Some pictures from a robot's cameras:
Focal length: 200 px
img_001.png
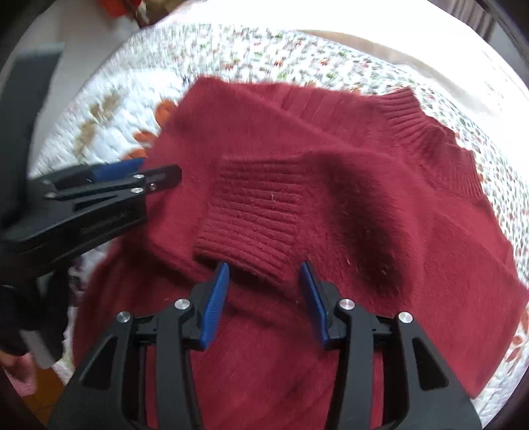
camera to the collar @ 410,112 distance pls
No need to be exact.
6 inches
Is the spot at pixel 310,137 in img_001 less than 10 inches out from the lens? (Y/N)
Y
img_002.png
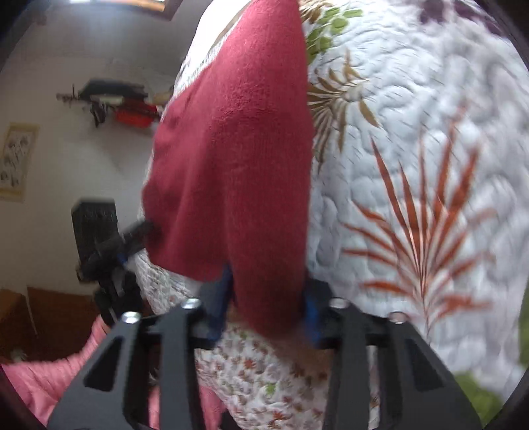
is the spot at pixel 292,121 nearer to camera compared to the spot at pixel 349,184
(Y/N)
Y
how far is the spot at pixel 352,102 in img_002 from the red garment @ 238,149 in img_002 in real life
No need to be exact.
3 inches
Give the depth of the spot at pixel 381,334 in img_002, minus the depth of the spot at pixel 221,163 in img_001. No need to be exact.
-4 inches
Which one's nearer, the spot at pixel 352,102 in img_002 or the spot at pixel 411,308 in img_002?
The spot at pixel 411,308 in img_002
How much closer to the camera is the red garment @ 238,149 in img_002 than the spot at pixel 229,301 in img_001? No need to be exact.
2 inches
